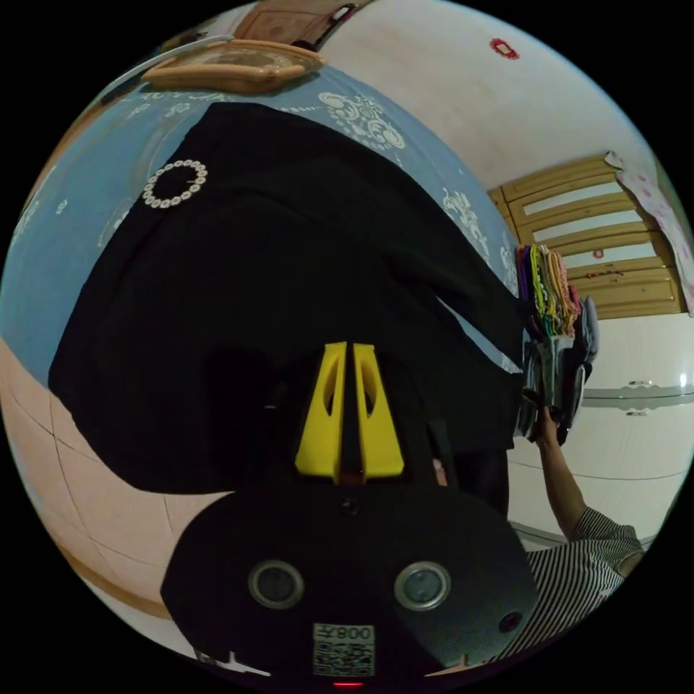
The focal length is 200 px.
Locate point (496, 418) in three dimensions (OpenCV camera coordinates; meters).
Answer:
(0.420, 0.187, 0.471)

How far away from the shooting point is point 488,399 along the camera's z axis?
0.437 metres

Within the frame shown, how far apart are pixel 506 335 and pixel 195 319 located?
0.754 m

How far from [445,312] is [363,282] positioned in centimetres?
17.5

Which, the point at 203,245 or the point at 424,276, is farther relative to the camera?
the point at 424,276

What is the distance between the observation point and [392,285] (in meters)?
0.249

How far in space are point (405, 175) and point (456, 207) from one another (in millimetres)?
255

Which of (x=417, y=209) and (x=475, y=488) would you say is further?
(x=475, y=488)

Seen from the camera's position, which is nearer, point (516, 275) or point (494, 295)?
point (494, 295)

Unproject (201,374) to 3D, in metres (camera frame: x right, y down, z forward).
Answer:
(-0.128, 0.019, 0.149)

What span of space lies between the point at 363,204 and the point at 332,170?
66mm

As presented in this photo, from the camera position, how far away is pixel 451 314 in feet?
1.068

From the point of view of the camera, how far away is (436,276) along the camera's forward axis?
295 mm

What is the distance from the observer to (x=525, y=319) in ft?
2.187

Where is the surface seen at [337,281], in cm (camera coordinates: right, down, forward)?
(-1.2, -7.7, 21.0)

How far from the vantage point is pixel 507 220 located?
61.01 inches

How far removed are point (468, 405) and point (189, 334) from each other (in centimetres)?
47.7

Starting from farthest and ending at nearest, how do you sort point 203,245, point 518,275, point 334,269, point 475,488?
point 518,275, point 475,488, point 334,269, point 203,245

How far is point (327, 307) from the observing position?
20.7 cm

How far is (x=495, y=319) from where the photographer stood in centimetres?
48.6

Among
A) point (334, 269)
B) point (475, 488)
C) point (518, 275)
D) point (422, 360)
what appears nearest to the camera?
point (334, 269)

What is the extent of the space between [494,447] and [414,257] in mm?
581

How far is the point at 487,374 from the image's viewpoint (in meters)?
0.433
